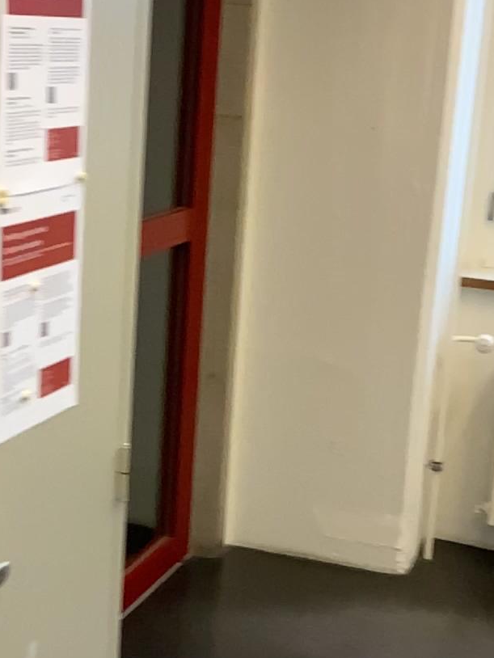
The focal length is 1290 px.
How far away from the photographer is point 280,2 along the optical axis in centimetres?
368

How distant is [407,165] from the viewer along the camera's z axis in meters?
3.69

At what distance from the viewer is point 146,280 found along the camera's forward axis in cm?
373

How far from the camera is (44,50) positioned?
4.92ft

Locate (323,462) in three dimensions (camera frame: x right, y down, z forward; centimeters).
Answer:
(23, 41, 395)

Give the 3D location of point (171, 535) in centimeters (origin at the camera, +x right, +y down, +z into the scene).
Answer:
(-23, 62, 385)

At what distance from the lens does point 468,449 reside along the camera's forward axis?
4.07 metres

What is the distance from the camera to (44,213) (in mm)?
1547

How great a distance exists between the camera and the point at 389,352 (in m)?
3.81

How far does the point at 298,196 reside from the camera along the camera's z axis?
3.80m

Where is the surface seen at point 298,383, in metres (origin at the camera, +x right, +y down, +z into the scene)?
(0.16, 0.17, 3.92)

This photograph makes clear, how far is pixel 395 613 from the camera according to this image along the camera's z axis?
3714 mm
